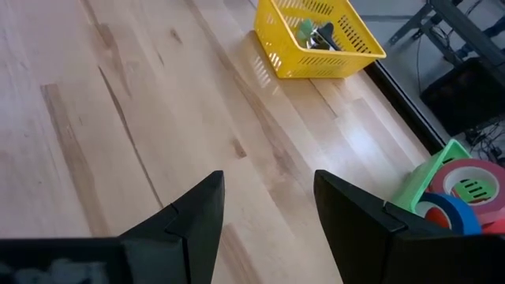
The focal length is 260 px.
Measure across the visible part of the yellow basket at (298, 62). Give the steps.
True span ≈ 15.6 cm
Edges: (259, 39), (375, 39)
Span in pixels = 375 - 259 = 116 px
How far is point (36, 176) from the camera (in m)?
0.163
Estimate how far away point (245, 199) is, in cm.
21.5
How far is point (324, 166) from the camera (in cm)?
27.0
